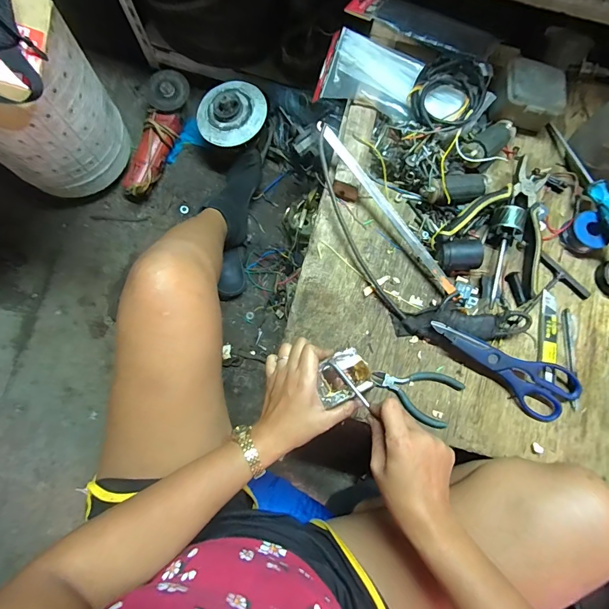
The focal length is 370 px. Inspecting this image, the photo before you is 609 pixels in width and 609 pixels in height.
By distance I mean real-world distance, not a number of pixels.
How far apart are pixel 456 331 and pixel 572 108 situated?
1.406 feet

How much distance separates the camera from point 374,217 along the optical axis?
0.537 metres

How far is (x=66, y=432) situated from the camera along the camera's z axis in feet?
2.494

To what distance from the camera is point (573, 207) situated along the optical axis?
0.547 meters

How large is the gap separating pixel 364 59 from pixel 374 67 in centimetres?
2.0

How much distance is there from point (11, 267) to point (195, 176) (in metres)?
0.454

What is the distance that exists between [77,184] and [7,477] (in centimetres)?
62.3

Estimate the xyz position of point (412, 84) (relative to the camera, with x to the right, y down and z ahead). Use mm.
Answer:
(152, -309, 517)

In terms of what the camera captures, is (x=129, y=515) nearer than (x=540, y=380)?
Yes

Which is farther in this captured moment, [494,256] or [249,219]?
[249,219]

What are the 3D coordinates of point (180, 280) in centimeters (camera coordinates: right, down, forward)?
(-13.3, -2.6, 39.4)

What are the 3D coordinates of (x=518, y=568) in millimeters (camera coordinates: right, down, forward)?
(217, 267, 372)

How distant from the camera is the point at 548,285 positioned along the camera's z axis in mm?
523

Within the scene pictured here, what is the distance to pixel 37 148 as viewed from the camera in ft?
2.117

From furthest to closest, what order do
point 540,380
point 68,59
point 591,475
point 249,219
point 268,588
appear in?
point 249,219 > point 68,59 > point 540,380 > point 591,475 > point 268,588

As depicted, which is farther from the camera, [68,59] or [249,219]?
[249,219]

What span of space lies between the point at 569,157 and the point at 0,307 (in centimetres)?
112.6

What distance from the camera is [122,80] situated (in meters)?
0.935

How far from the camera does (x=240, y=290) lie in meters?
0.808

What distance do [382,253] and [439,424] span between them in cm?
24.2

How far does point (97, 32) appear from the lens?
88.9cm

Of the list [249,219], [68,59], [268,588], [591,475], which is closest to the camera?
[268,588]

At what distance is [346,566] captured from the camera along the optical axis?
44.2 centimetres
